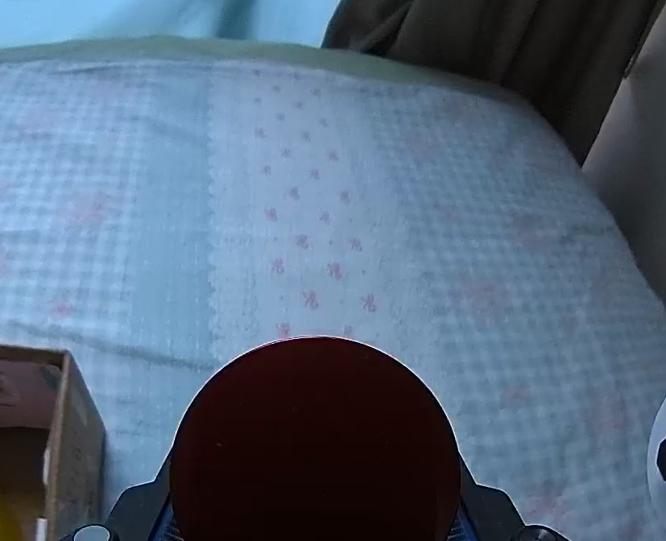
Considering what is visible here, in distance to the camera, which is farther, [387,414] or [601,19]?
[601,19]

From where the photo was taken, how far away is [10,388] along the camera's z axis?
230 millimetres

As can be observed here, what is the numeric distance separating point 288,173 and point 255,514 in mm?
425

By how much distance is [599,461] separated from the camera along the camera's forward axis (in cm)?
34.1

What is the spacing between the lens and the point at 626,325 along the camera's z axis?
44.9 cm

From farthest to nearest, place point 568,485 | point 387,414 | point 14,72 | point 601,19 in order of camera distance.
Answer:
point 601,19 → point 14,72 → point 568,485 → point 387,414

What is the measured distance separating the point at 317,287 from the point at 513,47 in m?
0.597

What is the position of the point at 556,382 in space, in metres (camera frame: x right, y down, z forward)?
(0.191, 0.091, 0.385)

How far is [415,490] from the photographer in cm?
7.7

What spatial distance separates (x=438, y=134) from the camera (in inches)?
22.66

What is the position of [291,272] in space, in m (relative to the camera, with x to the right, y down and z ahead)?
(-0.033, 0.001, 0.399)

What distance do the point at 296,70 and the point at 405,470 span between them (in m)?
0.595

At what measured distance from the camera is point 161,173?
17.36 inches

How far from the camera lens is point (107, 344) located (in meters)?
0.323

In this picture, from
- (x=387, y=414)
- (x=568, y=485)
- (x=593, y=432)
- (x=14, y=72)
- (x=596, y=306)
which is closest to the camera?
(x=387, y=414)

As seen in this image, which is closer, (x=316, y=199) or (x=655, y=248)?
(x=316, y=199)

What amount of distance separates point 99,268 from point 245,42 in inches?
16.63

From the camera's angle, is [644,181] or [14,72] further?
[644,181]

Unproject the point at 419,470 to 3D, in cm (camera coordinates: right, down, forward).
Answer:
(1.5, 3.3, 7.8)

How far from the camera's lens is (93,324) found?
33.0 cm

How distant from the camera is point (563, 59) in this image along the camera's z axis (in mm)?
741

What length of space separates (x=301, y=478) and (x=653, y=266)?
2.594 feet

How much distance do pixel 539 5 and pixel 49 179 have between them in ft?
2.422
